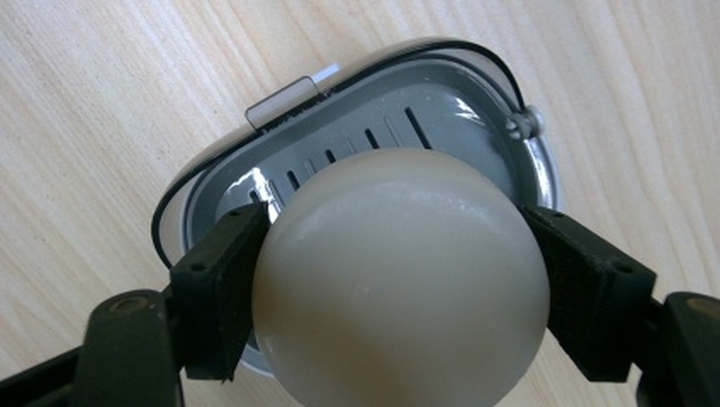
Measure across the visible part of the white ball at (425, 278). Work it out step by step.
Physical size ≈ 6.0 cm
Edges: (255, 278), (545, 278)
Apparent size = 545 - 255 = 290 px
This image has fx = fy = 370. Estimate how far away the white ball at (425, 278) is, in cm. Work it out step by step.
Depth = focal length * physical size / apparent size = 370 * 6.0 / 290 = 7.7 cm
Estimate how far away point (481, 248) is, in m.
0.07
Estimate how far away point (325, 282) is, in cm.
7.4
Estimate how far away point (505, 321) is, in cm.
7.4
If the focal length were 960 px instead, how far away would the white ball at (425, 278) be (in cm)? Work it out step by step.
Depth = focal length * physical size / apparent size = 960 * 6.0 / 290 = 19.9 cm
